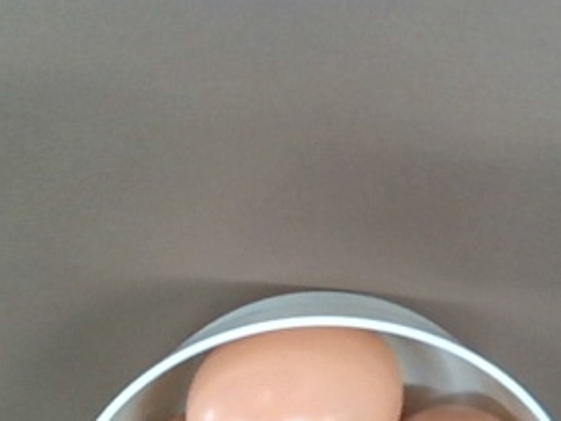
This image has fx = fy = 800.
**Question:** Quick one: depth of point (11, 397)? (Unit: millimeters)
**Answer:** Point (11, 397) has a depth from the camera of 213 mm.

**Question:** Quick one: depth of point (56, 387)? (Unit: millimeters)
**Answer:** Point (56, 387) has a depth from the camera of 211 mm.

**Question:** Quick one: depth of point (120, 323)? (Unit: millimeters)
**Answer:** Point (120, 323) has a depth from the camera of 206 mm.

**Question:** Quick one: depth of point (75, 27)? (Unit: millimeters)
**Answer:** Point (75, 27) has a depth from the camera of 188 mm.

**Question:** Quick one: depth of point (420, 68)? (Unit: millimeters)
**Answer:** Point (420, 68) has a depth from the camera of 187 mm.

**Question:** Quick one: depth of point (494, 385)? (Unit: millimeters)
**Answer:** Point (494, 385) has a depth from the camera of 183 mm.

